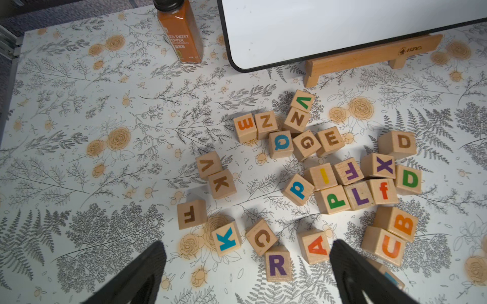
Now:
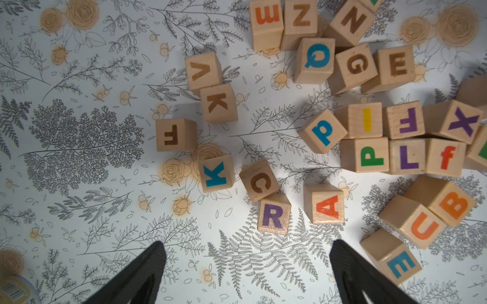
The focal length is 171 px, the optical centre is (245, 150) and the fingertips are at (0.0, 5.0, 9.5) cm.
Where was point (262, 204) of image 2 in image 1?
[267, 256]
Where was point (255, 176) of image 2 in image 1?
[257, 234]
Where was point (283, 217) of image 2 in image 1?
[285, 264]
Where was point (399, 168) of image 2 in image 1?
[357, 204]
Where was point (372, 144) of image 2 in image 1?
[332, 191]
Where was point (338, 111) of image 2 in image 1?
[305, 173]
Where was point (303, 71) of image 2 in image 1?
[275, 152]
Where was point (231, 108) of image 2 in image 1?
[231, 185]
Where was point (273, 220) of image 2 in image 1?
[278, 268]
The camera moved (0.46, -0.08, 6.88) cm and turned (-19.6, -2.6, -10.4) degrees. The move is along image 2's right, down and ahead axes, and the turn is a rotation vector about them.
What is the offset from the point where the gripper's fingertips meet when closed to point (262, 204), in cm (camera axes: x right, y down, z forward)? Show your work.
Match in image 1: (267, 256)
Lens distortion: small, but non-square pixels can throw off triangulation
Estimated depth ≈ 16.3 cm
Right of the camera ≈ 1.6 cm
Down from the camera ≈ 4.8 cm
From the fingertips = (right, down, depth) − fingertips = (1.6, 4.8, 16.3) − (0.0, 5.0, 9.5) = (1.6, -0.2, 6.8) cm
Between the fingers? no
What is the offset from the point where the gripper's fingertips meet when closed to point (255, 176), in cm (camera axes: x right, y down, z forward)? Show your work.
Match in image 1: (257, 234)
Lens distortion: small
Corrected for the turn = (257, 234) rotated by (19.6, 2.6, 10.4) degrees = (254, 171)
Disparity in y = 171 − 176 = -5 px, too small to triangulate
Estimated depth ≈ 16.2 cm
Right of the camera ≈ 0.9 cm
Down from the camera ≈ 2.3 cm
From the fingertips = (right, down, depth) − fingertips = (0.9, 2.3, 16.2) − (0.0, 5.0, 9.5) = (0.9, -2.7, 6.7) cm
Between the fingers? no
